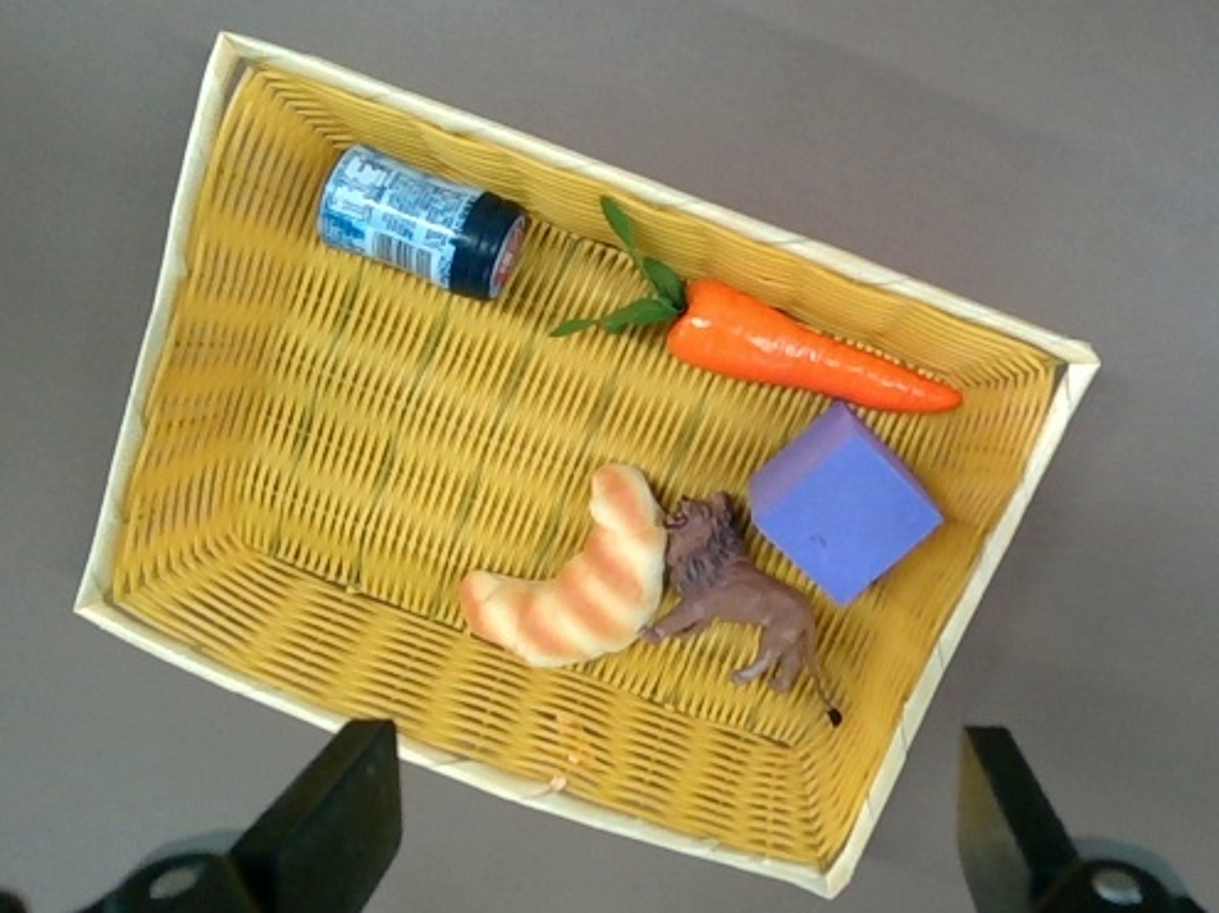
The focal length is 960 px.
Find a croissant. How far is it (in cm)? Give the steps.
Position in the image: (579, 616)
Opposite edges: (504, 645), (660, 518)
Span in pixels = √((660 − 504)² + (645 − 518)²) = 201 px
Actual span ≈ 10.2 cm
Distance from the camera = focal length × actual span / span in pixels = 960 × 10.2 / 201 = 48.7 cm
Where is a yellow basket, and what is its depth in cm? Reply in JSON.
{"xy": [348, 434], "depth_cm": 48.3}
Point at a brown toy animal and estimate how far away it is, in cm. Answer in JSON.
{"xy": [715, 579], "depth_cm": 46.5}
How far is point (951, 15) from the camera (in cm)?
44.4
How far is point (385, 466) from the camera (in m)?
0.486
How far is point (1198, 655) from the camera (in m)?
0.504
